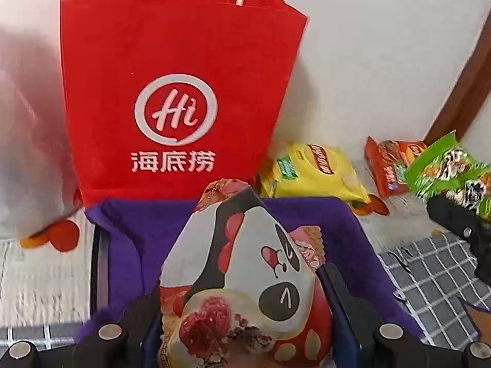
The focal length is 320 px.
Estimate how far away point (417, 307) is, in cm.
37.0
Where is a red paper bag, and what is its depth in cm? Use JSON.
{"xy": [176, 77], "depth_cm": 28.2}
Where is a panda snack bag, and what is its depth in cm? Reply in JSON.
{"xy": [244, 305], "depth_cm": 7.9}
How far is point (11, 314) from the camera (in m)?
0.249
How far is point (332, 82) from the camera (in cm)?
47.4
